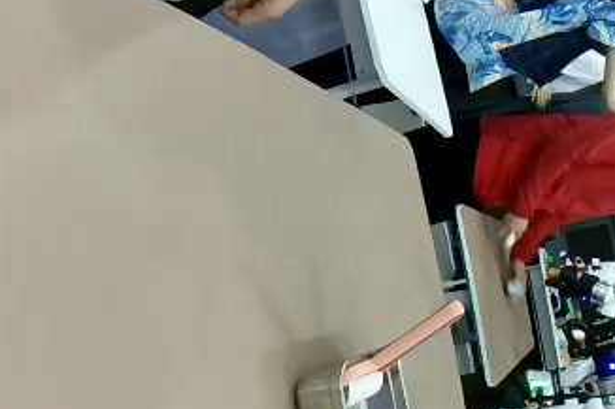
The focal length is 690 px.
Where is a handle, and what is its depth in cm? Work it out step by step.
Location: (453, 308)
Edges: (375, 364), (462, 305)
Size in the image = sqrt((462 - 375)^2 + (364 - 305)^2) = 105 px
Physical size ≈ 10.8 cm
Distance = focal length * physical size / size in the image = 690 * 10.8 / 105 = 71.0 cm
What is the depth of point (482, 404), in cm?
211.0
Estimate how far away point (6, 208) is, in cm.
37.1
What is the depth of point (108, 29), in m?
0.486
